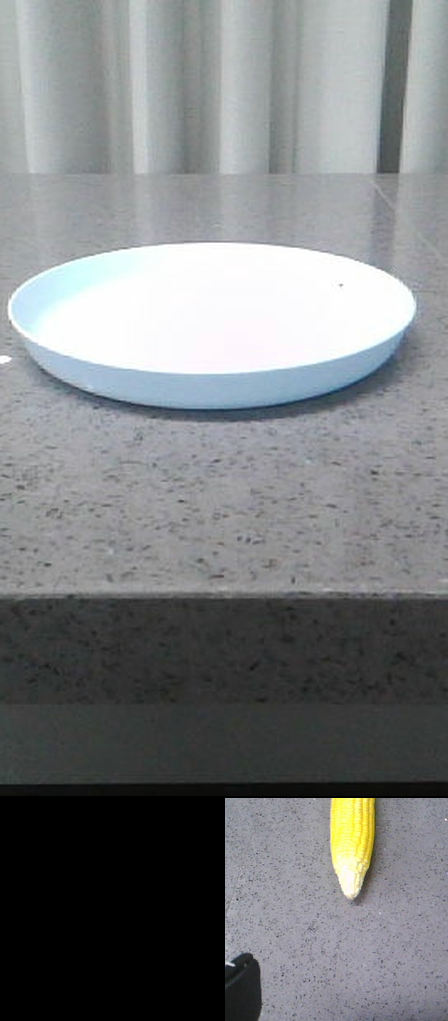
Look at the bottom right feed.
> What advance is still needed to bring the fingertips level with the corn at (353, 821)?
21.3 cm
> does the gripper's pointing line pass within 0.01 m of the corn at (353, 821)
no
